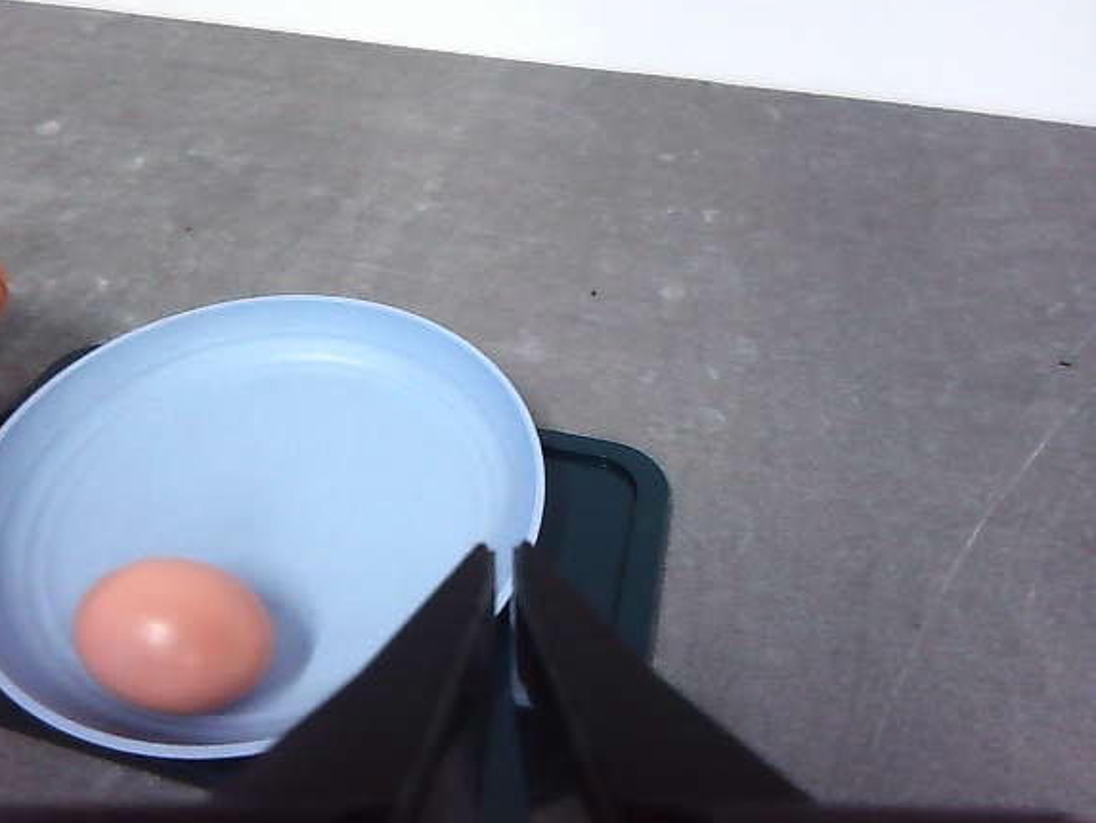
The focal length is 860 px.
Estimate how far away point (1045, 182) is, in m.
0.550
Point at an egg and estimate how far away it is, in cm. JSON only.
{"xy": [175, 636], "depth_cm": 24.3}
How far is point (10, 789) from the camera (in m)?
0.251
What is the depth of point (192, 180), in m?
0.519
